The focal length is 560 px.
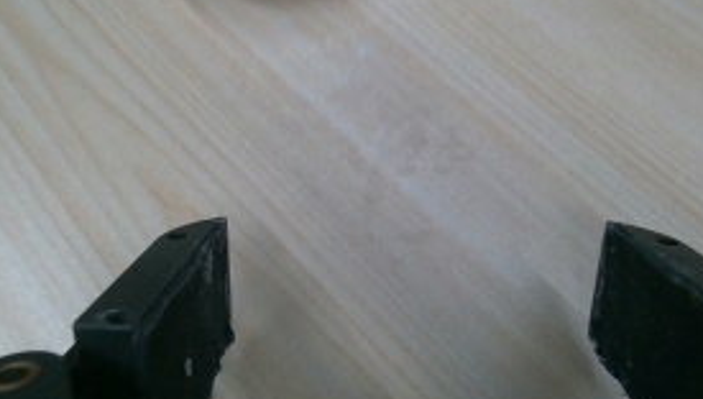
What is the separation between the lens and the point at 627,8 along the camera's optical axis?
5.42 inches

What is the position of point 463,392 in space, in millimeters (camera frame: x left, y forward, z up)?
(-22, 108, -38)

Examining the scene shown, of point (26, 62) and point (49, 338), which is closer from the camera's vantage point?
point (49, 338)

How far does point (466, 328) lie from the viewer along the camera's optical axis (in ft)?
0.37

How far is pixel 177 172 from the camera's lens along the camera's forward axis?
0.12m

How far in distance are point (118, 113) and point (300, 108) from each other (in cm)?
4.2

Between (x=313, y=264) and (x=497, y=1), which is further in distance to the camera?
(x=497, y=1)

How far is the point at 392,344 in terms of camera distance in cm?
11.1

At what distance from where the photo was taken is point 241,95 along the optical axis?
131 millimetres

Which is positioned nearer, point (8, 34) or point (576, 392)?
point (576, 392)

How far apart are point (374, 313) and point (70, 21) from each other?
10.5 cm

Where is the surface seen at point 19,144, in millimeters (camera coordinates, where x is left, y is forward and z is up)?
(77, 129, 13)

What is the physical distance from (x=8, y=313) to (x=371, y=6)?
0.11m

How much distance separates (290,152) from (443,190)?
35 millimetres

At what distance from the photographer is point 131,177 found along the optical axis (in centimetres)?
12.4

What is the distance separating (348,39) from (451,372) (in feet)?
0.27

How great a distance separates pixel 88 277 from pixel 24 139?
38mm

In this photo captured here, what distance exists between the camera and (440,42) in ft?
0.45

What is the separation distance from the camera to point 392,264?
0.12m

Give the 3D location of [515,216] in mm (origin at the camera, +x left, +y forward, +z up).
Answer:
(-35, 119, -4)

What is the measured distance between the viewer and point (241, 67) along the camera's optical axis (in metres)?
0.13
